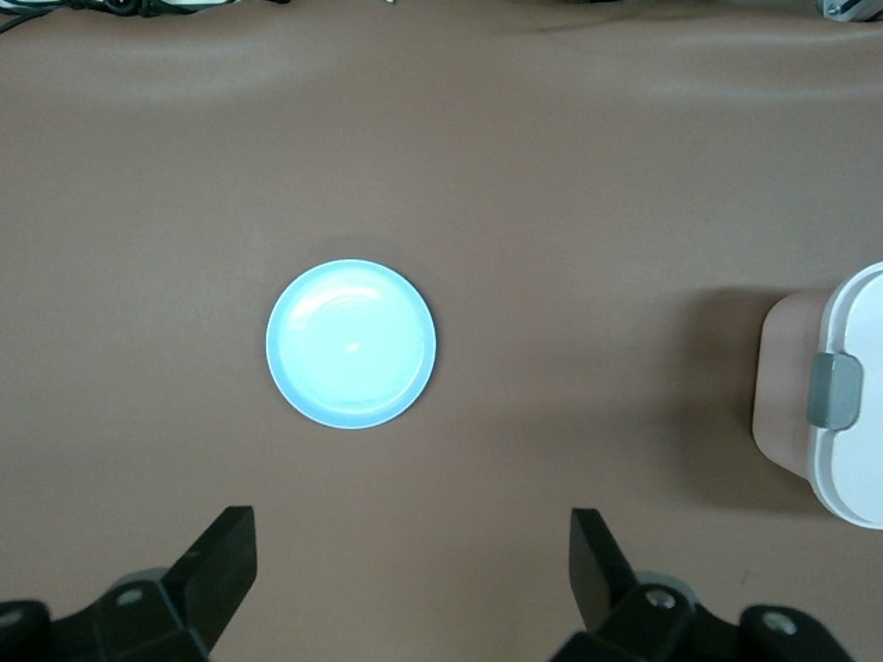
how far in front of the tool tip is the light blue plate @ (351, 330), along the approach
approximately 0.44 m
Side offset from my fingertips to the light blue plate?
0.10 m to the left
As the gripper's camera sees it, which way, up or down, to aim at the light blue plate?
up
